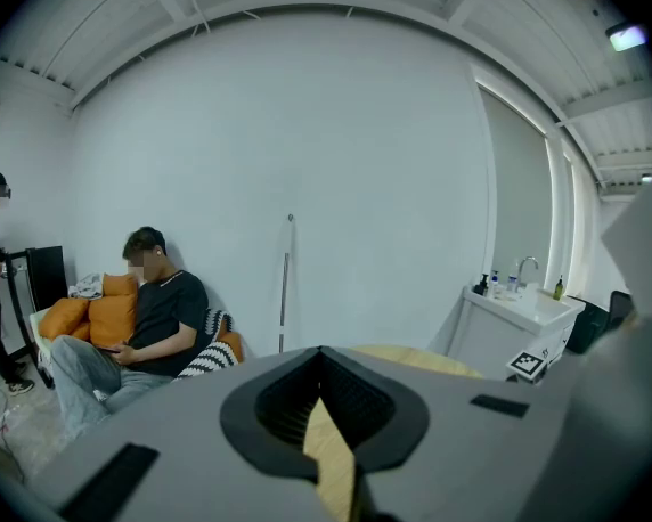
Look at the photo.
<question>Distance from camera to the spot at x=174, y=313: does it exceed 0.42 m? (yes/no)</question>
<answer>Yes.</answer>
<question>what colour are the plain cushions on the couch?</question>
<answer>orange</answer>
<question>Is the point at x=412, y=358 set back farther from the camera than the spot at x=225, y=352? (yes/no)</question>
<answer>No.</answer>
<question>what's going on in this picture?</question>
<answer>someone in a dark t-shirt and jeans sits on a couch in a white-walled room, with a sink off to the right and parts of a robot gripper up close.</answer>
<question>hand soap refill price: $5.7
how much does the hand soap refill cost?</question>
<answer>the hand soap refill costs $5.7.</answer>
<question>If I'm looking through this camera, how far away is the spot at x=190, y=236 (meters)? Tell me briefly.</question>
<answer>About 0.753 m.</answer>
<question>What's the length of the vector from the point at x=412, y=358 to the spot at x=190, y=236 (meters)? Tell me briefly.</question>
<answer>Just about 1.105 m.</answer>
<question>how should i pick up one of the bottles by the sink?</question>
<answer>grip it gently around the body and keep it upright</answer>
